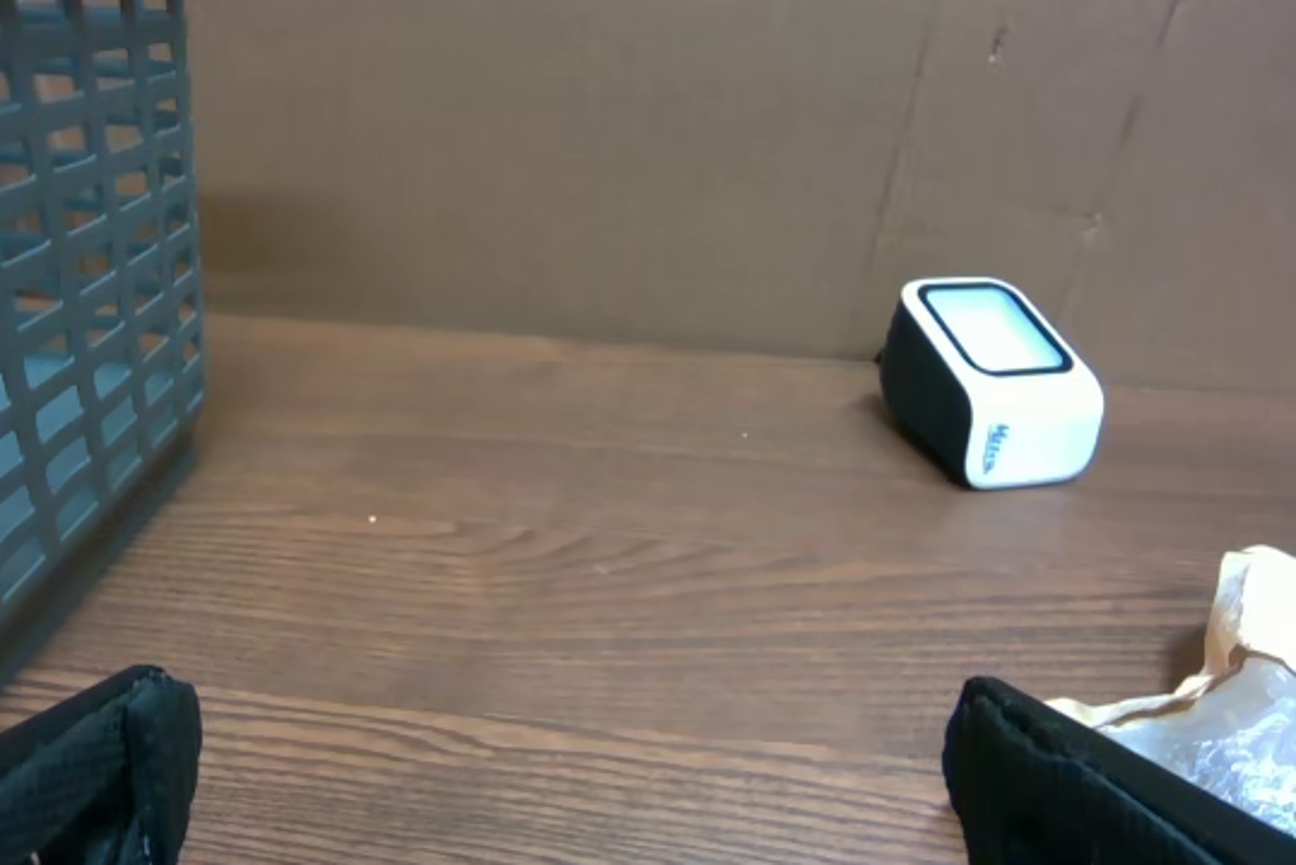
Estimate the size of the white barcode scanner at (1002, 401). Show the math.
Physical size ≈ 14.5 cm
Edges: (900, 299), (1075, 474)
Size in pixels = √((1075 - 900)² + (474 - 299)²) = 247 px
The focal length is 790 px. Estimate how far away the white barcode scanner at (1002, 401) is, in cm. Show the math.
Depth = focal length × physical size / size in pixels = 790 × 14.5 / 247 = 46.4 cm
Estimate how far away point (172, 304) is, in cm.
37.2
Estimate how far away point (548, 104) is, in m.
0.55
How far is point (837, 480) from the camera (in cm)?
45.7
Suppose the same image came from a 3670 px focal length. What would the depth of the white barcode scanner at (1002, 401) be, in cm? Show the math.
Depth = focal length × physical size / size in pixels = 3670 × 14.5 / 247 = 215.4 cm
